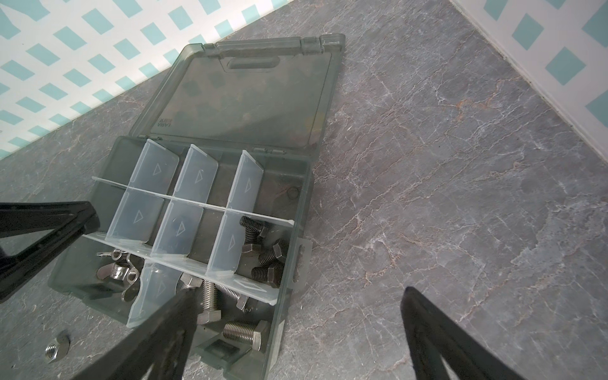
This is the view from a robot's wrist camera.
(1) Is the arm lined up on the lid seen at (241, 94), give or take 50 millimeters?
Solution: no
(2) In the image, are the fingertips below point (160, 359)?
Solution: no
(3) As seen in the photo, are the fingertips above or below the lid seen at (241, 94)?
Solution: below
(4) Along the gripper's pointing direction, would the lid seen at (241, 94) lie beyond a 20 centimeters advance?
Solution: yes
